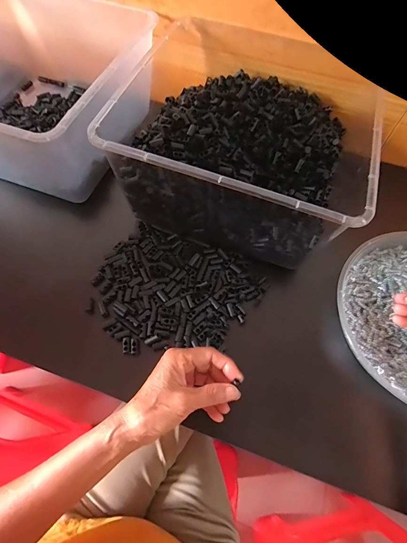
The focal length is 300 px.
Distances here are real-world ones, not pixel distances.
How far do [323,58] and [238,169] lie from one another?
204 mm

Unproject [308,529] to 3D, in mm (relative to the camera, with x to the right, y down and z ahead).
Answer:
(268, 658, 759)

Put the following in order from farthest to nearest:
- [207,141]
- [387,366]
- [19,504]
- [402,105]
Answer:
1. [402,105]
2. [207,141]
3. [387,366]
4. [19,504]

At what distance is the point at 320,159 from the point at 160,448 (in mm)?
474

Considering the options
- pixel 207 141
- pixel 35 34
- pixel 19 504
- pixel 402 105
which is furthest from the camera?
pixel 35 34

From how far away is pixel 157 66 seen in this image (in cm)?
48.7

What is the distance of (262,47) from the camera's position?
1.434 feet

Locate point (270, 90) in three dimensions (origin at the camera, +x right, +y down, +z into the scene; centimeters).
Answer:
(9.8, -26.5, 43.6)

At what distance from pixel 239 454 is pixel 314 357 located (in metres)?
0.691

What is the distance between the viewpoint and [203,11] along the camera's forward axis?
433mm

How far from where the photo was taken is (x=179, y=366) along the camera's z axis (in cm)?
29.3

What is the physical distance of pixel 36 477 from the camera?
0.265 m

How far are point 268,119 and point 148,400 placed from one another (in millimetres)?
394

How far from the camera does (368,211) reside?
0.283m

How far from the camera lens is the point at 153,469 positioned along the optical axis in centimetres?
42.7

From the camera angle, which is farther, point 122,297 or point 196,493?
point 196,493

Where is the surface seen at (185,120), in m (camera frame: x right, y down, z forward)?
(-0.023, -0.201, 0.395)

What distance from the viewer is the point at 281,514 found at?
0.886m

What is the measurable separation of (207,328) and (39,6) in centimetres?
60.2

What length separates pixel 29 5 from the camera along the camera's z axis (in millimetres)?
499

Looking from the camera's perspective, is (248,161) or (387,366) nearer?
(387,366)

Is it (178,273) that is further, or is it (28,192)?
(28,192)

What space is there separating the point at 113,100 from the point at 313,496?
111.6cm
